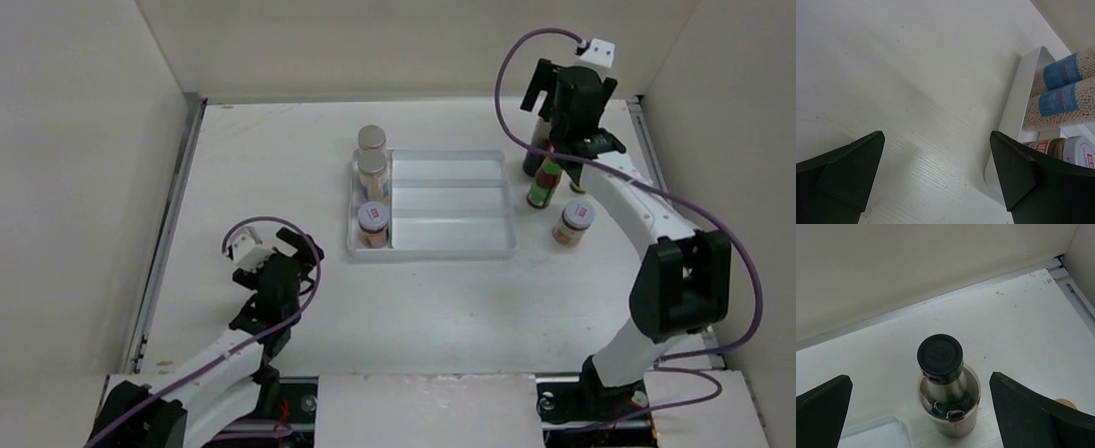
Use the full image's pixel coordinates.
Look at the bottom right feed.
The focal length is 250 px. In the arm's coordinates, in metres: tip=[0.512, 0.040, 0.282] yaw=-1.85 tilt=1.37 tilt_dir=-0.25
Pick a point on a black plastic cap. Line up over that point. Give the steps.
Black plastic cap: pixel (940, 357)
Where the gripper would land: (936, 410)
Gap right in the picture ~ 0.013 m
Gap up in the picture ~ 0.017 m
Picture right, in the arm's axes = (cos(yaw), sin(yaw)) = (cos(-1.85), sin(-1.85)) = (-0.276, -0.961)
Picture up, in the arm's axes = (-sin(yaw), cos(yaw)) = (0.961, -0.276)
Move = gap right * picture right + gap up * picture up = 0.013 * (-0.276, -0.961) + 0.017 * (0.961, -0.276) = (0.013, -0.017) m
New position = tip + move = (0.512, 0.040) + (0.013, -0.017) = (0.525, 0.023) m
Length of the move = sqrt(0.013**2 + (-0.017)**2) = 0.021 m
Already lined up (within 0.02 m)? 0.021 >= 0.02, so no
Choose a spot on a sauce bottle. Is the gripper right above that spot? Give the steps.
Sauce bottle: pixel (949, 410)
Where the gripper would land: (936, 410)
Gap right in the picture ~ 0.011 m
Gap up in the picture ~ -0.001 m
Picture right, in the arm's axes = (cos(yaw), sin(yaw)) = (cos(-1.85), sin(-1.85)) = (-0.276, -0.961)
Picture up, in the arm's axes = (-sin(yaw), cos(yaw)) = (0.961, -0.276)
Move = gap right * picture right + gap up * picture up = 0.011 * (-0.276, -0.961) + (-0.001) * (0.961, -0.276) = (-0.004, -0.010) m
New position = tip + move = (0.512, 0.040) + (-0.004, -0.010) = (0.508, 0.030) m
Length of the move = sqrt((-0.004)**2 + (-0.010)**2) = 0.011 m
Lined up (within 0.02 m)? 0.011 < 0.02, so yes
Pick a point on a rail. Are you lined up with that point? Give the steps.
Rail: pixel (1085, 301)
Where the gripper would land: (936, 410)
Gap right in the picture ~ 0.269 m
Gap up in the picture ~ 0.238 m
Picture right, in the arm's axes = (cos(yaw), sin(yaw)) = (cos(-1.85), sin(-1.85)) = (-0.276, -0.961)
Picture up, in the arm's axes = (-sin(yaw), cos(yaw)) = (0.961, -0.276)
Move = gap right * picture right + gap up * picture up = 0.269 * (-0.276, -0.961) + 0.238 * (0.961, -0.276) = (0.154, -0.324) m
New position = tip + move = (0.512, 0.040) + (0.154, -0.324) = (0.666, -0.284) m
Length of the move = sqrt(0.154**2 + (-0.324)**2) = 0.359 m
Lined up (within 0.02 m)? 0.359 >= 0.02, so no
